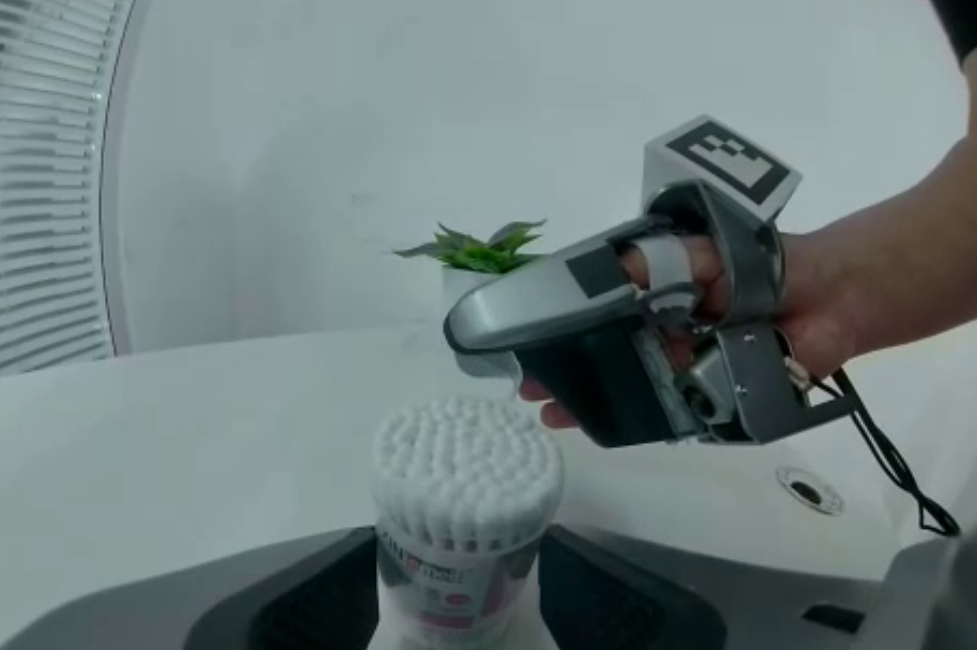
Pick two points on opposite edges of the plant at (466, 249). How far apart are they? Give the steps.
Real size ≈ 15.4 cm
Edges: (396, 252), (523, 247)
Size in the image = sqrt((523 - 396)^2 + (252 - 247)^2) = 127 px
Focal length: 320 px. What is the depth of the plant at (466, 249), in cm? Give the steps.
Distance from the camera = focal length * real size / size in the image = 320 * 15.4 / 127 = 38.8 cm
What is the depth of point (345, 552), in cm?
7.4
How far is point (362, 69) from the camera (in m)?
0.48
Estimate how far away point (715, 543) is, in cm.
16.3
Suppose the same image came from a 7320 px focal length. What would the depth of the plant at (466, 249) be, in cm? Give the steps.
Distance from the camera = focal length * real size / size in the image = 7320 * 15.4 / 127 = 887.6 cm
